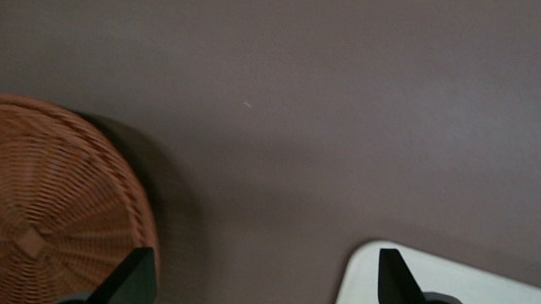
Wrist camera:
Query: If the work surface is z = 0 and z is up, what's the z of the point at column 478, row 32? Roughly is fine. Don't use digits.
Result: zero inches
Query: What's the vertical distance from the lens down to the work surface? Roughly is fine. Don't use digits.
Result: fifteen inches
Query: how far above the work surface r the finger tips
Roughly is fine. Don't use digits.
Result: eight inches
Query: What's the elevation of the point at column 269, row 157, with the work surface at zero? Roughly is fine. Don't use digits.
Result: zero inches
